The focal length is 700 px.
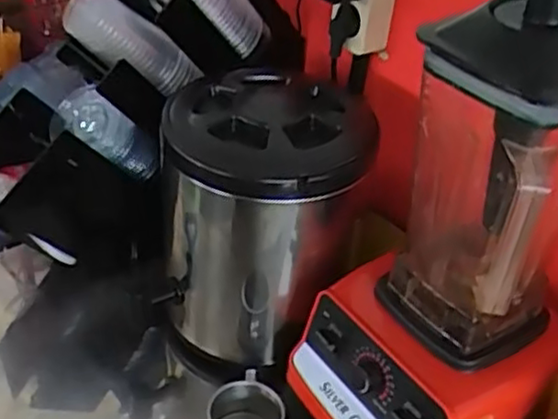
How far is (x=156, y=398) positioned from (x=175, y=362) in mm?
50

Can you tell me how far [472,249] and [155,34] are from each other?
0.41 metres

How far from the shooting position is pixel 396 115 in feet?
2.86

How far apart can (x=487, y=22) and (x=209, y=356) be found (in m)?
0.48

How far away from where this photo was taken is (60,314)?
851 mm

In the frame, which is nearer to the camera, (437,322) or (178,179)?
(437,322)

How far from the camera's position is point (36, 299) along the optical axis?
2.832 feet

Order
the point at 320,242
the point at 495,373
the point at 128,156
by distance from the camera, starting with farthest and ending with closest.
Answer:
1. the point at 128,156
2. the point at 320,242
3. the point at 495,373

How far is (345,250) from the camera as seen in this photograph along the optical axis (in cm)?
76.8

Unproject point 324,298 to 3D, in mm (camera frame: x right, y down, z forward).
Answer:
(43, 83, 663)

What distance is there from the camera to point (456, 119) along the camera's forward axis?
54.8 cm

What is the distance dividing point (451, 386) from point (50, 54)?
2.533 ft

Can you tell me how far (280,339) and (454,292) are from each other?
0.761 feet

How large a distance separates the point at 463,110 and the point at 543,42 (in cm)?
7.7

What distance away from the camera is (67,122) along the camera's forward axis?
0.83m

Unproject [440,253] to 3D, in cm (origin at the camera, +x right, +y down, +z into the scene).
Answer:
(14.3, 3.9, 62.7)

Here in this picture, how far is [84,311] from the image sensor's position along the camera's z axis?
2.766 feet

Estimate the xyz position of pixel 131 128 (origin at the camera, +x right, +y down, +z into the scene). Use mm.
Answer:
(-168, -92, 793)

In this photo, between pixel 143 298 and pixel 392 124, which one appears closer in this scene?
pixel 143 298

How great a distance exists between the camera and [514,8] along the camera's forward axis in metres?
0.49

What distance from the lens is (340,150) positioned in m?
0.66

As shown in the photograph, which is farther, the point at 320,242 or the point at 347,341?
the point at 320,242

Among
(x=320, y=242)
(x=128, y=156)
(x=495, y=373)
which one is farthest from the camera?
(x=128, y=156)
